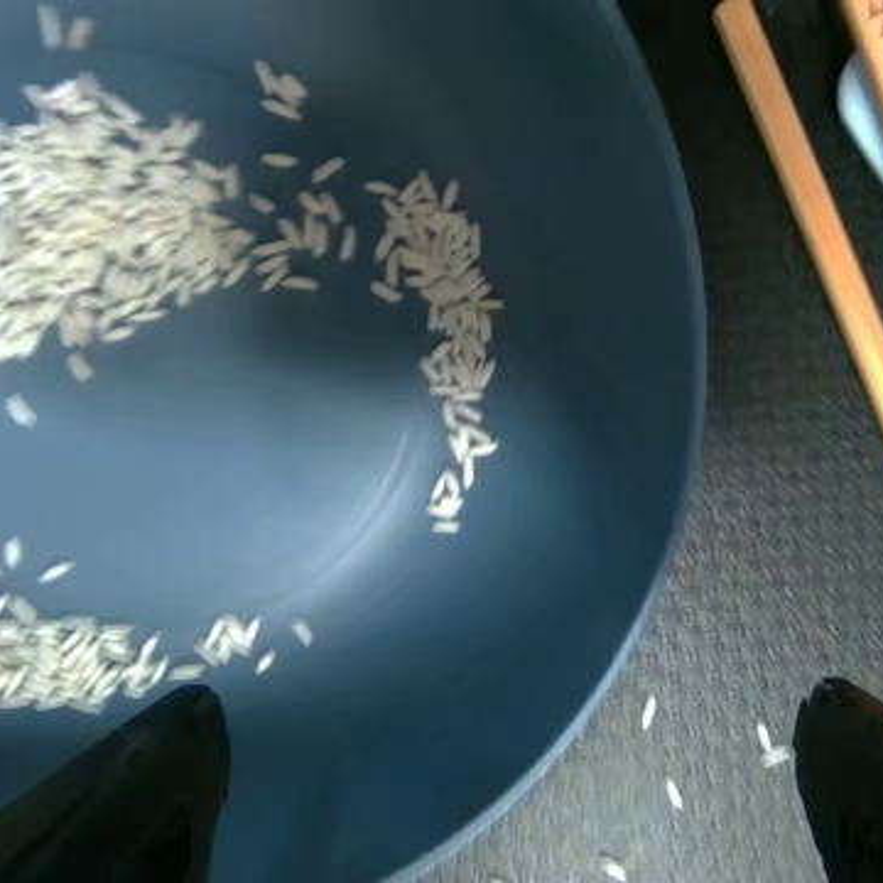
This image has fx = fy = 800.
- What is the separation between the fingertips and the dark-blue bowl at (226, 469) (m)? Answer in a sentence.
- From the end effector fingertips to the dark-blue bowl at (226, 469) it is 0.094 m.
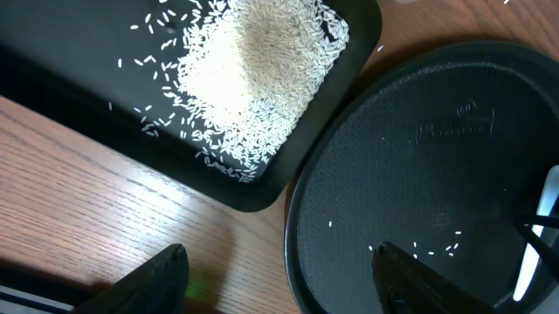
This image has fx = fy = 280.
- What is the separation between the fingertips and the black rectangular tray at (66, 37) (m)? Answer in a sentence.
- From the end effector fingertips to the black rectangular tray at (66, 37) it is 0.228 m.
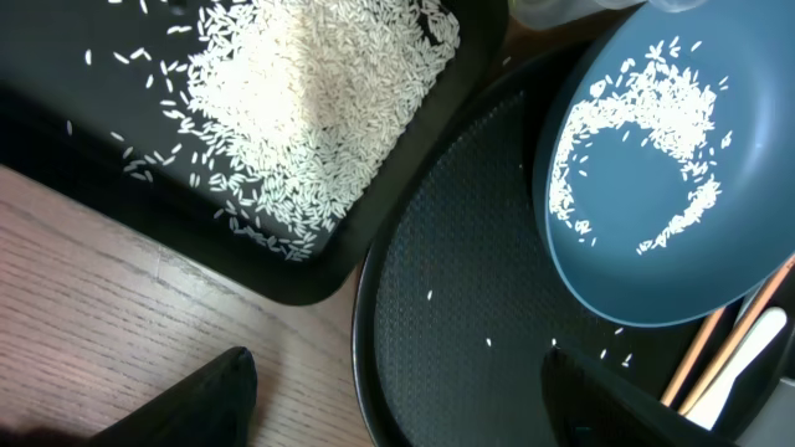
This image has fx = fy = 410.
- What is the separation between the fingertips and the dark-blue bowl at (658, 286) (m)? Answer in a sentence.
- From the end effector fingertips to the dark-blue bowl at (658, 286) it is 0.251 m.
